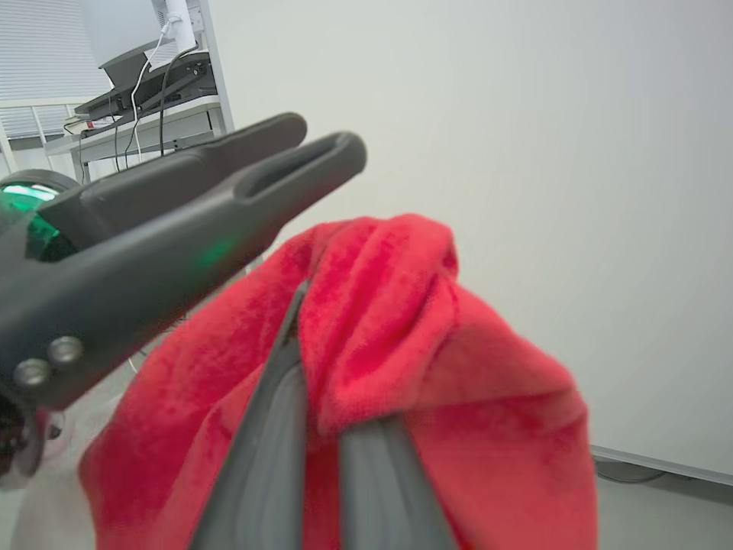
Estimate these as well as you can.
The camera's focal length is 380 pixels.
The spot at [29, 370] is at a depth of 66 millimeters.
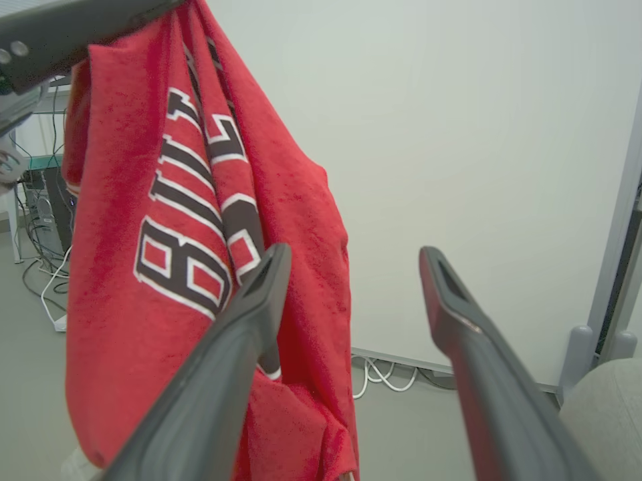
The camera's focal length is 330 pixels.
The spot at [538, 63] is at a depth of 528 millimeters.
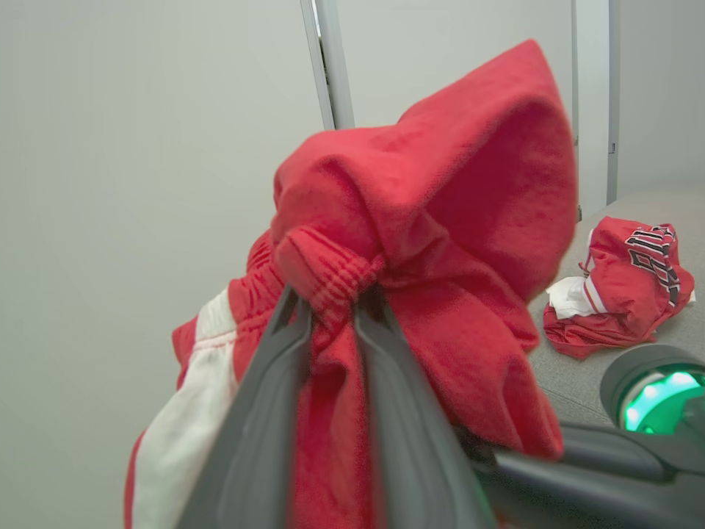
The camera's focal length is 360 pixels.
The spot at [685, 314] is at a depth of 457 millimeters.
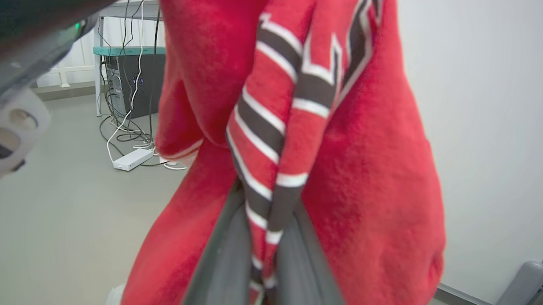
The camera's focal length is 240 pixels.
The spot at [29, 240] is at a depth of 735 millimeters.
